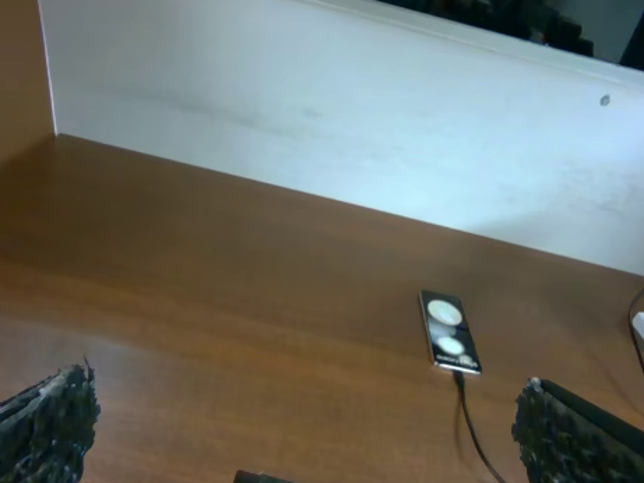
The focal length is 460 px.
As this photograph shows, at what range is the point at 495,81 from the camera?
84.0cm

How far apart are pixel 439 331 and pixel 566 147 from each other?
49.3cm

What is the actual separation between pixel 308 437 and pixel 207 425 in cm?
10.7

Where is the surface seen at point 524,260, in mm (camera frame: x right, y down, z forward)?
(426, 40, 957)

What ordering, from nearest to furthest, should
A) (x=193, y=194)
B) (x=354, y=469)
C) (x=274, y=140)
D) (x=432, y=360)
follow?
(x=354, y=469) < (x=432, y=360) < (x=193, y=194) < (x=274, y=140)

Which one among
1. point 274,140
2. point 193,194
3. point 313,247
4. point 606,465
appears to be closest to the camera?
point 606,465

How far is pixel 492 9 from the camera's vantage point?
31.56 inches

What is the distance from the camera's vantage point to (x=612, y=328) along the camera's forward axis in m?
0.813

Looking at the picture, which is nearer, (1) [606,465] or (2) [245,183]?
(1) [606,465]

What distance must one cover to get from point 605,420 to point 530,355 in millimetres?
691

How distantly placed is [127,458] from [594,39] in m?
0.971

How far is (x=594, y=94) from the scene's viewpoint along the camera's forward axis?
2.766 feet

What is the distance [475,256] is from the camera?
3.006 ft

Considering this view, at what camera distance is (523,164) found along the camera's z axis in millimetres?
918

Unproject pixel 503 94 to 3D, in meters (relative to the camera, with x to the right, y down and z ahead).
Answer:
(0.340, -0.276, 0.851)

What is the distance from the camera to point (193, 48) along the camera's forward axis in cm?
83.5

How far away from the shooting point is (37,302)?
1.794 ft

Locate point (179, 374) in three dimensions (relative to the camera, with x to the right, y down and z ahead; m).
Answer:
(-0.162, 0.152, 0.512)

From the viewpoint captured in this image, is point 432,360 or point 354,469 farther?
point 432,360

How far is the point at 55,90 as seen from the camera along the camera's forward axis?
88.4 cm

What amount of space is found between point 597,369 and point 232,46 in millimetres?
823

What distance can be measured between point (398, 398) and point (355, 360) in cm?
7.3
